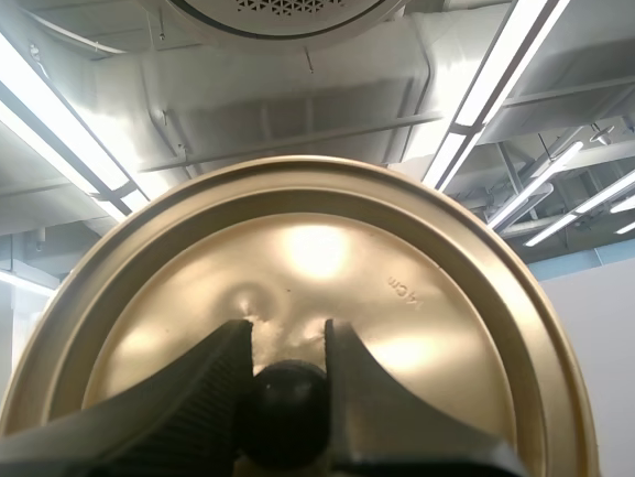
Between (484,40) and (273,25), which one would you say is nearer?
(273,25)

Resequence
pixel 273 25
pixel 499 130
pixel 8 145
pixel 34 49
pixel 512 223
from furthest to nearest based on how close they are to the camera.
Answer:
pixel 512 223 → pixel 499 130 → pixel 8 145 → pixel 34 49 → pixel 273 25

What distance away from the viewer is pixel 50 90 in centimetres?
151.4

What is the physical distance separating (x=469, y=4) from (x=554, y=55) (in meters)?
0.525

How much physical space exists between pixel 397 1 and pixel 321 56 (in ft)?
2.296

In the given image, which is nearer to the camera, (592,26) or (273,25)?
(273,25)

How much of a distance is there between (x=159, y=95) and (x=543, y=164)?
11.227 feet

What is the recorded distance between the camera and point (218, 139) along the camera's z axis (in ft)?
7.395

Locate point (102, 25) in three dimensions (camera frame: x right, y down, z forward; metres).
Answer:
(-1.281, -1.271, 2.563)

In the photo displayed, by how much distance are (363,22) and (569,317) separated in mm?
1255

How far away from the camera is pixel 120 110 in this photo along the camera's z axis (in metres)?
1.977

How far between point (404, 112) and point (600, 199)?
341.9 cm

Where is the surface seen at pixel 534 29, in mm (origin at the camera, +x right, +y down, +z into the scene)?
(851, -822, 1618)

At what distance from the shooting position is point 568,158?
3.355m

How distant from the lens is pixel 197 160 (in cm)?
236.3

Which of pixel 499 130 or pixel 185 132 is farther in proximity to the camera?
pixel 499 130

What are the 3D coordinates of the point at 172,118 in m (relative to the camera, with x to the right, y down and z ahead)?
(-0.684, -0.567, 2.032)

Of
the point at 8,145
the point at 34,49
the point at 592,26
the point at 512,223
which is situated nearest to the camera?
the point at 34,49

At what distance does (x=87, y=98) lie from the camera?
197.3 centimetres

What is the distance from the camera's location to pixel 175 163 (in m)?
2.349

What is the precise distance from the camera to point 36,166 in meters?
2.142

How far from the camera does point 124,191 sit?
7.305ft

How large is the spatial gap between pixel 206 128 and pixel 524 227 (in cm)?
445.0
